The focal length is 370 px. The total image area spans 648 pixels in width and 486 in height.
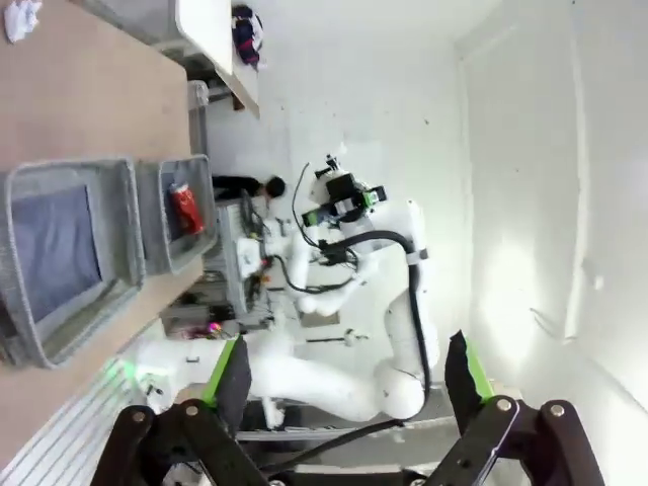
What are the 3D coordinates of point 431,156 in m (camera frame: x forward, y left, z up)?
(3.398, -0.996, 0.899)

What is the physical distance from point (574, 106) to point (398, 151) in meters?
1.94

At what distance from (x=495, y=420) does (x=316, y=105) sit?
357.7 centimetres

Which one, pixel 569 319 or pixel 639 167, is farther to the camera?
pixel 569 319

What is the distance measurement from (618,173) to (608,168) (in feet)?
0.27

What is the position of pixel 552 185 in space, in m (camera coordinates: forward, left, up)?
(2.012, -1.417, 0.401)

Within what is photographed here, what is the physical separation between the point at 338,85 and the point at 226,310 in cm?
242.0

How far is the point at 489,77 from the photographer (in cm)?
258.4

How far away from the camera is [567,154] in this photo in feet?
5.87

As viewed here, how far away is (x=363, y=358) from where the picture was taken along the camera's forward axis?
12.546ft

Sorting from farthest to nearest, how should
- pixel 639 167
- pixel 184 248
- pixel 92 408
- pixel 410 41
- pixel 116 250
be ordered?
1. pixel 410 41
2. pixel 639 167
3. pixel 184 248
4. pixel 92 408
5. pixel 116 250

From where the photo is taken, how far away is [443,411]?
146.16 inches

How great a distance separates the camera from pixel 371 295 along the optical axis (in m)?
3.67

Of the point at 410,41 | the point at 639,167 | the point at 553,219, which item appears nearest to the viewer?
the point at 639,167

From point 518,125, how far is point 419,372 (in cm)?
225.3

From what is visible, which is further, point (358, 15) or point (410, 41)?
point (410, 41)

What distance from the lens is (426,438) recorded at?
10.464 ft

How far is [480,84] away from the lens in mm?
2790

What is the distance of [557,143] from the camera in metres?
1.87

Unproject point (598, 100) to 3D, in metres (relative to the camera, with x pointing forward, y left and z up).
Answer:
(1.393, -1.370, 0.753)

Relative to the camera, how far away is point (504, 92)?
7.890ft

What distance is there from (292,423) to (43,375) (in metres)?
2.71

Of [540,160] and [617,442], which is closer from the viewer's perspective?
[617,442]
